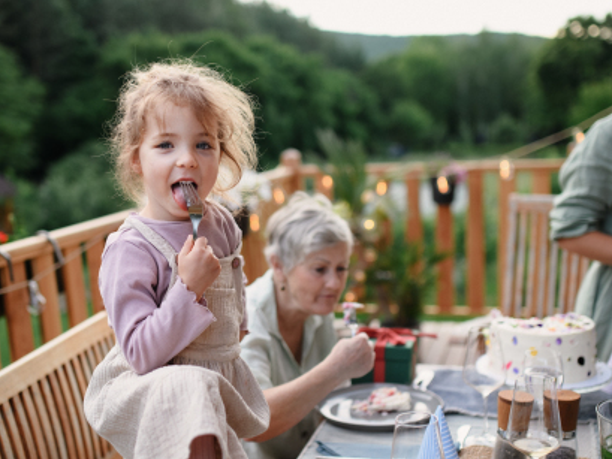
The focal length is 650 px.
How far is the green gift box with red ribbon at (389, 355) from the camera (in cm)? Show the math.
Edges: (353, 383), (436, 334)
Physical size ≈ 28.0 cm
Apparent size = √((436 − 353)² + (383 − 334)²) = 96 px
Depth = focal length × physical size ÷ apparent size = 650 × 28.0 ÷ 96 = 189.6 cm
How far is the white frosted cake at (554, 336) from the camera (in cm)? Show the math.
Edges: (491, 328), (594, 328)
Physical size ≈ 26.0 cm
Apparent size = 594 − 491 = 103 px
Depth = focal length × physical size ÷ apparent size = 650 × 26.0 ÷ 103 = 164.1 cm
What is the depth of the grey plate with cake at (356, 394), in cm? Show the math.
Edges: (320, 405), (442, 405)
Physical size ≈ 31.3 cm
Apparent size = 442 − 320 = 122 px
Depth = focal length × physical size ÷ apparent size = 650 × 31.3 ÷ 122 = 166.8 cm
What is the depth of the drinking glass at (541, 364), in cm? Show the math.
Edges: (524, 354), (563, 372)
Physical size ≈ 8.7 cm
Apparent size = √((563 − 524)² + (372 − 354)²) = 43 px
Depth = focal length × physical size ÷ apparent size = 650 × 8.7 ÷ 43 = 131.5 cm
